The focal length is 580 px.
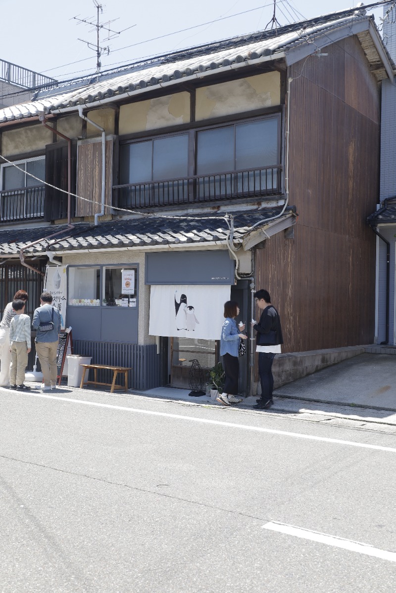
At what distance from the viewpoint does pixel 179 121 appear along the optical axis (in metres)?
13.1

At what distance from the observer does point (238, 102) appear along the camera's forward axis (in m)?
12.2

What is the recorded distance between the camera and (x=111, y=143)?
45.8ft

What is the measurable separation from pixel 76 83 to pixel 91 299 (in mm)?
13148

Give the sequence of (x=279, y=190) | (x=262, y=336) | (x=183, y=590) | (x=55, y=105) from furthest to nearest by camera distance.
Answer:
(x=55, y=105)
(x=279, y=190)
(x=262, y=336)
(x=183, y=590)

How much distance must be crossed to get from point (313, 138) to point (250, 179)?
1801 millimetres

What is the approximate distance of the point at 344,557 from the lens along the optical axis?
3.94m

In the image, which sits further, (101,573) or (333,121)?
(333,121)

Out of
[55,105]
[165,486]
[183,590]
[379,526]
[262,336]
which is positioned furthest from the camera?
[55,105]

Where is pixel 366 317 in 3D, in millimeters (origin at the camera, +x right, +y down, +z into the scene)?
(4344, 542, 14883)

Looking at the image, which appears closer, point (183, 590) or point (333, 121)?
point (183, 590)

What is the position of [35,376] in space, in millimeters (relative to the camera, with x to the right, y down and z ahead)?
(-3566, 1764, 12664)

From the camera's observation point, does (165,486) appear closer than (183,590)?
No

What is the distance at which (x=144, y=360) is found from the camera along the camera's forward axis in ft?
38.2

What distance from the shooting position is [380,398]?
1005 cm

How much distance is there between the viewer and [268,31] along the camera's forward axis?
15922 millimetres

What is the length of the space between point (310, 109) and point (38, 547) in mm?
10707

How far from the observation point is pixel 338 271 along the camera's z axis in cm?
1362

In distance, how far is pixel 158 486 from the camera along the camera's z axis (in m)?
5.39

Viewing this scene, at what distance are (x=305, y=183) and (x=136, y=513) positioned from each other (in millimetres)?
9006

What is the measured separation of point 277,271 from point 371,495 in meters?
6.48

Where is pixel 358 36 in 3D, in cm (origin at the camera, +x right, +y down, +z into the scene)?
(394, -641, 1420)

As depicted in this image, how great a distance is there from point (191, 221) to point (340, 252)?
3.97 meters
